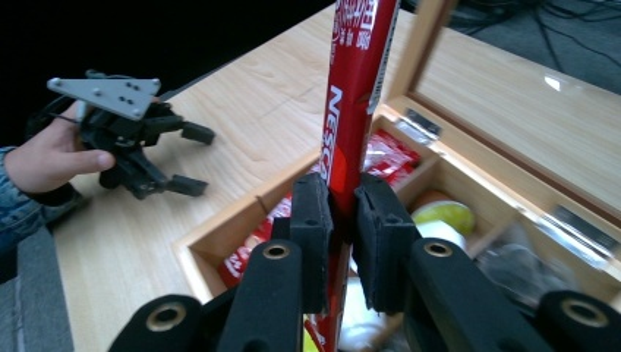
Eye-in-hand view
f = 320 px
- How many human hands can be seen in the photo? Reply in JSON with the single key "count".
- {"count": 1}
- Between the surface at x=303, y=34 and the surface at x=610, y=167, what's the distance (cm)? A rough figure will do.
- about 44 centimetres
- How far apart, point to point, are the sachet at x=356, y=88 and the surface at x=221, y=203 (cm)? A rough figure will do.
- about 31 centimetres
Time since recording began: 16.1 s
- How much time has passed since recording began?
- 16.1 seconds have passed since recording began.
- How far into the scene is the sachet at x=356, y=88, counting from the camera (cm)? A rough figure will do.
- about 8 centimetres
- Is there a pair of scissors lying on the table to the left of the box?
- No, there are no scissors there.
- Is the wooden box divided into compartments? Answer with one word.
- Yes
